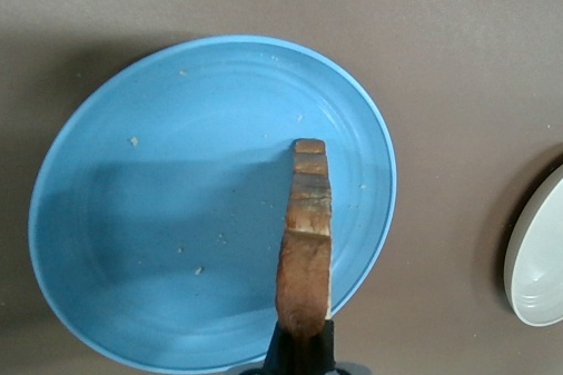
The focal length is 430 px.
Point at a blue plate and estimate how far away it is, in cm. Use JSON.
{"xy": [160, 201], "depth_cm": 22.7}
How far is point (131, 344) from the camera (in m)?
0.23
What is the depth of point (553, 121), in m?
0.39
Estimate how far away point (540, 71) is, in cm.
35.3
